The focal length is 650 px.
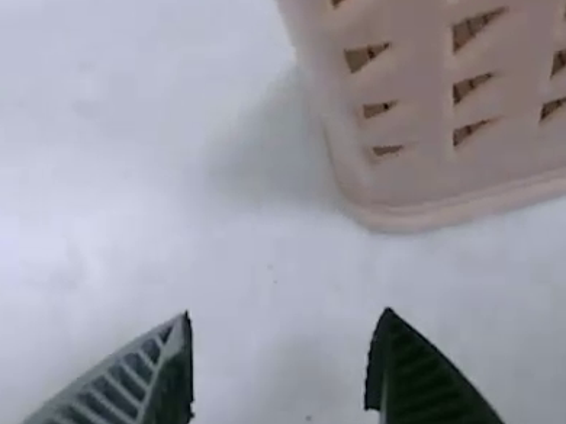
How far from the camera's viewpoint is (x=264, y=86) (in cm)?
17.5

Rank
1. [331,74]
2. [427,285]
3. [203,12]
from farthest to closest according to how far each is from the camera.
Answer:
[203,12], [427,285], [331,74]

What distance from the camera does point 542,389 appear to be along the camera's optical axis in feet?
0.432

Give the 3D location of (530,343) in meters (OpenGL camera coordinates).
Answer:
(0.049, -0.026, -0.135)

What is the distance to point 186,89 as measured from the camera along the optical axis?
182mm

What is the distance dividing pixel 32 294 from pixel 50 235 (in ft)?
0.054

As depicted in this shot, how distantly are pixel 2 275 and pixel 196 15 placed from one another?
93mm

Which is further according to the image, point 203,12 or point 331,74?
point 203,12

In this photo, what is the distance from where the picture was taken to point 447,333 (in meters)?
0.140

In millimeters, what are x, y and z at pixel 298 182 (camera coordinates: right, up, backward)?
(4, 7, -162)

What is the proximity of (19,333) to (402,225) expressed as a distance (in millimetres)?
103

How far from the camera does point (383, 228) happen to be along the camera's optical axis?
152 millimetres

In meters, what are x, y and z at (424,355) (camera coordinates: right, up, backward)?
(0.024, -0.025, -0.116)

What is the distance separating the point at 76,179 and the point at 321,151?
7.1 cm

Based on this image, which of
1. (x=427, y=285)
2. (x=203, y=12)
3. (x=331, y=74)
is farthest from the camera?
(x=203, y=12)

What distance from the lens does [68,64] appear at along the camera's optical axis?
0.649ft

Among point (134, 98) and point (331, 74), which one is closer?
point (331, 74)

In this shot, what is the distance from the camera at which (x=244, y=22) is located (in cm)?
18.4

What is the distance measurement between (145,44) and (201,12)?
1.9 cm

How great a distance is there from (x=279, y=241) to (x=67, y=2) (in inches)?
4.45

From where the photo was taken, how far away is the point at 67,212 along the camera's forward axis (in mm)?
178

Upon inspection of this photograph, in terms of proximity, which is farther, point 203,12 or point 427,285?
point 203,12

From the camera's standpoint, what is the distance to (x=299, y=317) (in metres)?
0.150
